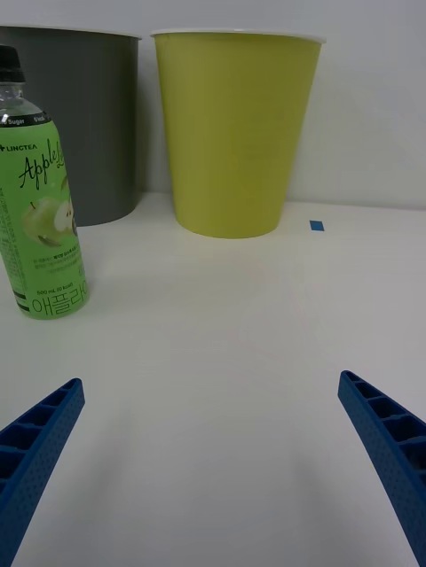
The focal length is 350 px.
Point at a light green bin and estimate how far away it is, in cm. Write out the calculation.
Location: (235, 133)
Opposite edges: (233, 238), (237, 30)
Size in the image = √((237 − 233)² + (238 − 30)²) = 208 px
True size ≈ 23.0 cm
Depth = focal length × true size / size in the image = 350 × 23.0 / 208 = 38.7 cm
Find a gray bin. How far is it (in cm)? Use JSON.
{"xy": [93, 123], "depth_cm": 42.3}
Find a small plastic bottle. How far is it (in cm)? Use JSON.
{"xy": [42, 190], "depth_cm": 25.5}
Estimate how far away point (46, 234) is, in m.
0.274
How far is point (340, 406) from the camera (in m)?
0.248
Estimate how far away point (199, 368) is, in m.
0.274
